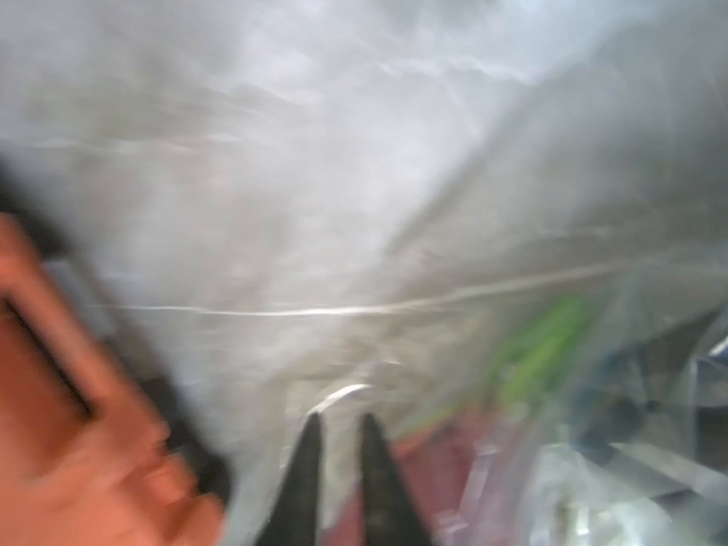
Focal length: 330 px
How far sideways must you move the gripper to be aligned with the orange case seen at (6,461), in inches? 6.6 in to the left
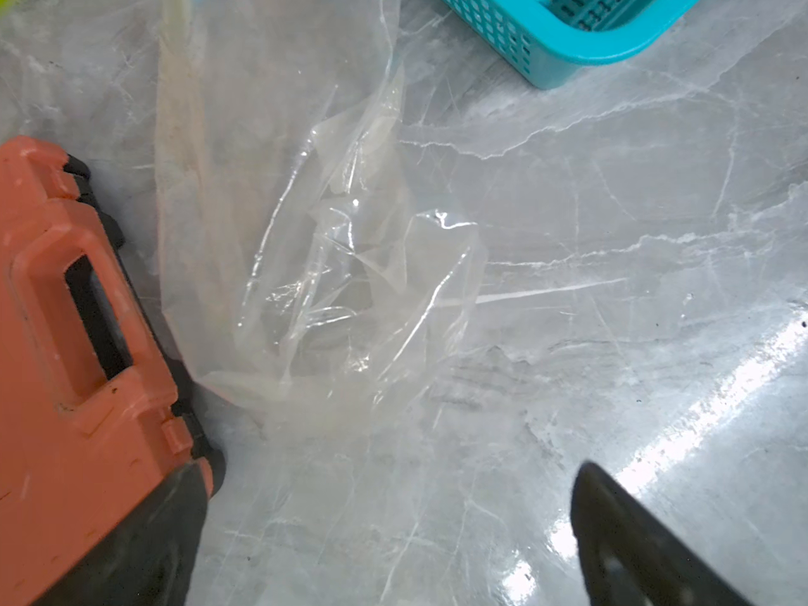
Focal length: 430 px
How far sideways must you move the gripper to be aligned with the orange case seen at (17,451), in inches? 8.7 in to the left
